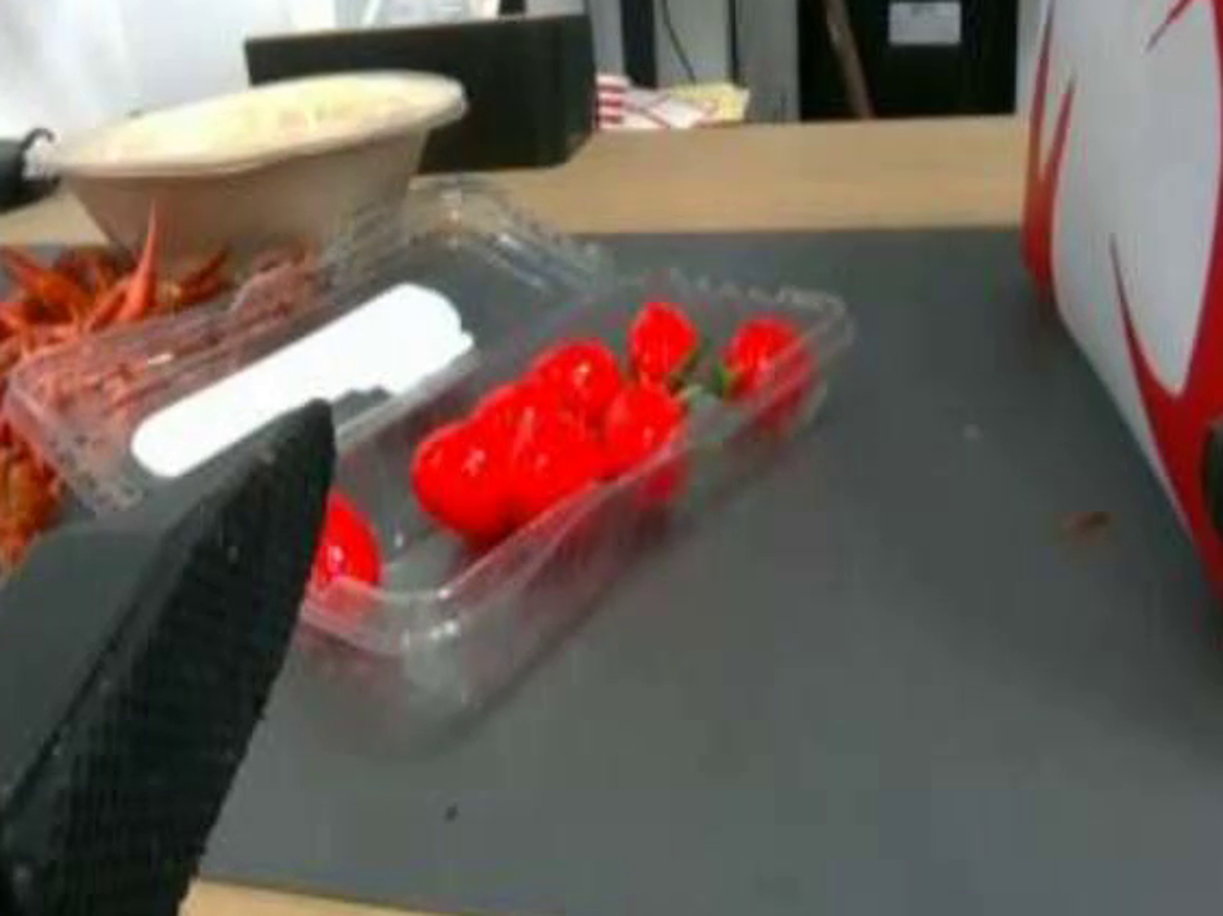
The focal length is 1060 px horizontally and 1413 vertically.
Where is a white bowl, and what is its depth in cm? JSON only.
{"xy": [260, 168], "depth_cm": 47.0}
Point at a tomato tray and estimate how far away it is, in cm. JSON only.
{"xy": [421, 647], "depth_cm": 25.3}
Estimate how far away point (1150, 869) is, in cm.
20.8
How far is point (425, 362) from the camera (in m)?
0.396
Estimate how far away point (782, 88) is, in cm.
260.9
